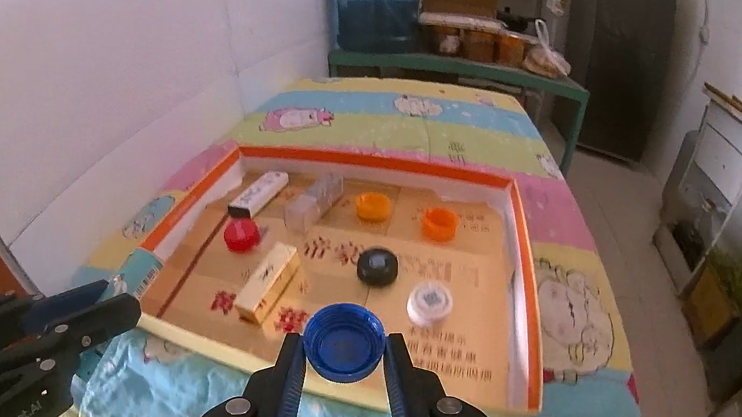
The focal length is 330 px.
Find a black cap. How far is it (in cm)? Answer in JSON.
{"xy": [378, 263], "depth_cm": 23.4}
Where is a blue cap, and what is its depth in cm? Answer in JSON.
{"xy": [342, 338], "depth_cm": 12.5}
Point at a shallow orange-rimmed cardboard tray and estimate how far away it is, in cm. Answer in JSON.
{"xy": [485, 350], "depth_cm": 19.8}
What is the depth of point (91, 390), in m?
0.175
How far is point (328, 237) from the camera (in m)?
0.271
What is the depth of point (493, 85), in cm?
138.2
